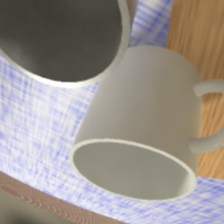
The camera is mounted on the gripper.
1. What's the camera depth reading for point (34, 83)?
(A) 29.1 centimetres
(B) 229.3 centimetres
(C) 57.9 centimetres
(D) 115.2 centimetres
A
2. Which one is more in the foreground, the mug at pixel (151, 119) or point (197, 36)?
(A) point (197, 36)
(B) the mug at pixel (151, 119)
B
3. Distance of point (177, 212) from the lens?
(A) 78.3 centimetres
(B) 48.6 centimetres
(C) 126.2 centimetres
B
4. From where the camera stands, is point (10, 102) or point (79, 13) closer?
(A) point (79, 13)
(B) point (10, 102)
A
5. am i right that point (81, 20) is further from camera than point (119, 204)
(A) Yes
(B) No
B
